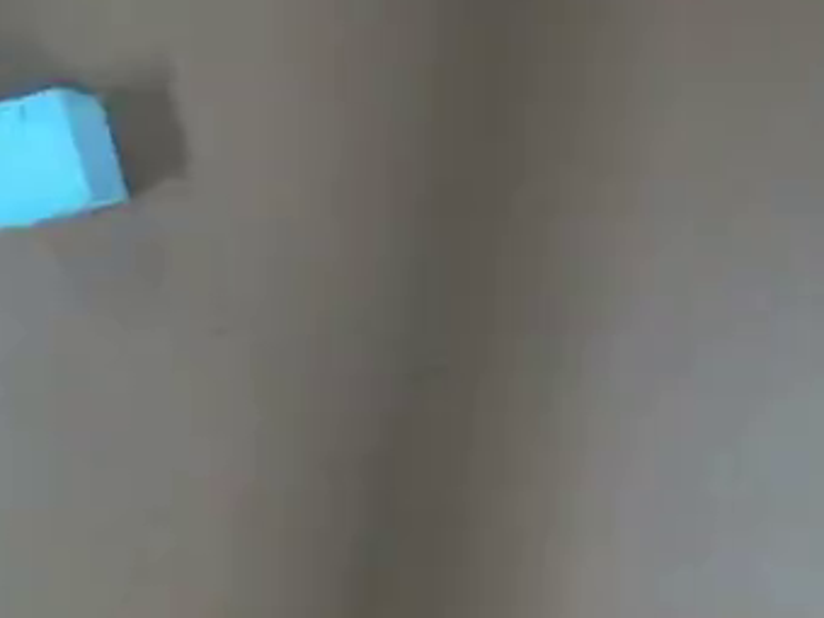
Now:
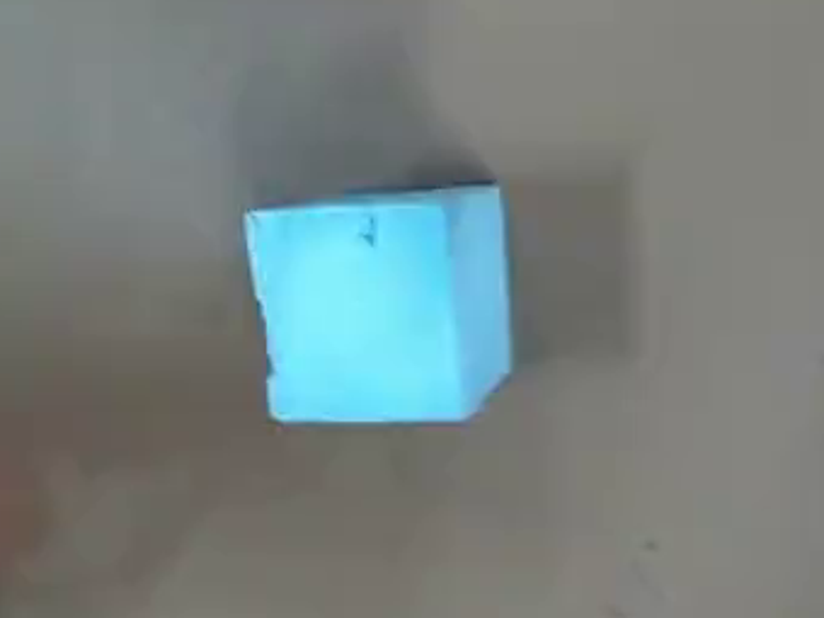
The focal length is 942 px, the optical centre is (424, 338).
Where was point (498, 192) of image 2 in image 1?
[97, 97]
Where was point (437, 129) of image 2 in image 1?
[57, 72]
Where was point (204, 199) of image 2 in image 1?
out of view
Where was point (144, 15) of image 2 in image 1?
out of view
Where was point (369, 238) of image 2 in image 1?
[22, 117]
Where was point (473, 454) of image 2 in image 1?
[118, 258]
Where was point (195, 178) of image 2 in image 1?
out of view
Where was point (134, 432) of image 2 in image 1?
out of view
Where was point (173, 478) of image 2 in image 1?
out of view
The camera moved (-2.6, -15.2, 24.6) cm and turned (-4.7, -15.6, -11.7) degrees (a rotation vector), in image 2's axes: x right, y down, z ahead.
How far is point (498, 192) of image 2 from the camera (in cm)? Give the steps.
In image 1: (97, 97)
Lens distortion: small
With the camera's turn undone = (97, 97) rotated by (4.7, 15.6, 11.7) degrees = (420, -8)
Disparity in y = -8 − 192 = -200 px
Pixels from centre = -8 − 338 = -346 px
Depth = (focal length × move down − pixels from centre × move ahead) / disparity = (942 × (-15.2) − (-346) × 24.6) / (-200) = (-14318.4 − (-8511.6)) / (-200) = -5806.8 / (-200) = 29.0 cm
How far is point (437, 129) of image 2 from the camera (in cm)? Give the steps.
In image 1: (57, 72)
Lens distortion: small
With the camera's turn undone = (57, 72) rotated by (4.7, 15.6, 11.7) degrees = (388, -38)
Disparity in y = -38 − 129 = -167 px
Pixels from centre = -38 − 338 = -376 px
Depth = (focal length × move down − pixels from centre × move ahead) / disparity = (942 × (-15.2) − (-376) × 24.6) / (-167) = (-14318.4 − (-9249.6)) / (-167) = -5068.8 / (-167) = 30.4 cm
